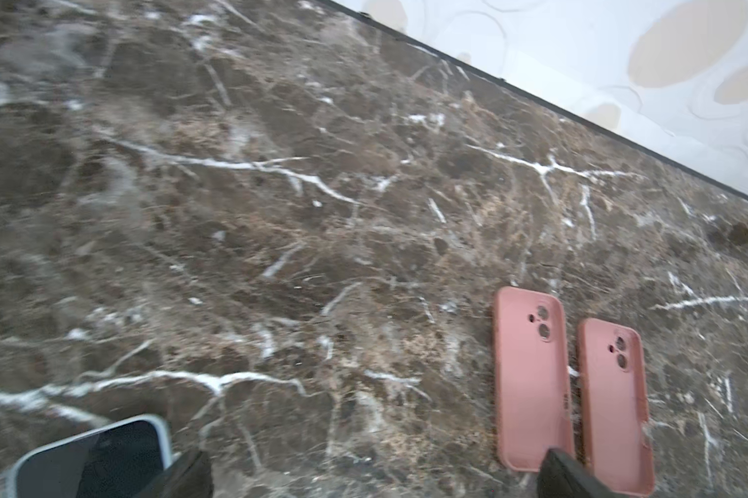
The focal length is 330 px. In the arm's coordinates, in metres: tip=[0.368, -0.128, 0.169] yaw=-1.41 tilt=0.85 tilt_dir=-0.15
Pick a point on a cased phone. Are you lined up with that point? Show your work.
Cased phone: pixel (87, 493)
Going straight down, the gripper lands at: (296, 433)
Gap right in the picture ≈ -0.117 m
Gap up in the picture ≈ -0.027 m
Picture right, in the arm's axes = (cos(yaw), sin(yaw)) = (cos(-1.41), sin(-1.41)) = (0.160, -0.987)
Picture up, in the arm's axes = (-sin(yaw), cos(yaw)) = (0.987, 0.160)
Move = gap right × picture right + gap up × picture up = -0.117 × (0.160, -0.987) + (-0.027) × (0.987, 0.160) = (-0.045, 0.111) m
Goal = tip + move = (0.368, -0.128) + (-0.045, 0.111) = (0.323, -0.017) m
Distance to move = √((-0.045)² + 0.111²) = 0.120 m
Lined up (within 0.02 m)? 0.120 ≥ 0.02, so no
